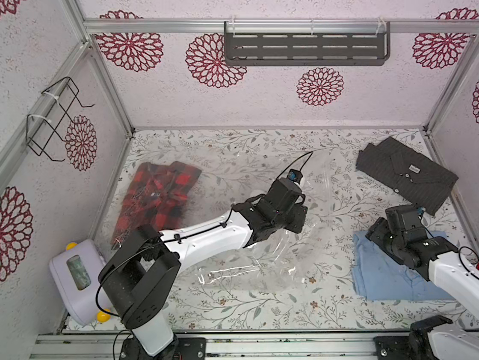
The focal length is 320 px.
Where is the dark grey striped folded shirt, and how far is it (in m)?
(400, 167), 1.093 m
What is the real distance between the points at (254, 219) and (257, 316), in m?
0.339
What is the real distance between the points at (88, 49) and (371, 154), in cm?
98.3
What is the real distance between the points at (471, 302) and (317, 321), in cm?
39.9
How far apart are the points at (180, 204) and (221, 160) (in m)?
0.220
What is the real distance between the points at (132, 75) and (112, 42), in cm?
12.4
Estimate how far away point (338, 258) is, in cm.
91.1
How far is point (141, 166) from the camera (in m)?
1.117
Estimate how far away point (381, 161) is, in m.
1.121
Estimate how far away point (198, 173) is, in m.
1.095
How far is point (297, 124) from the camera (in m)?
1.272
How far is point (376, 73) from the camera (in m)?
1.106
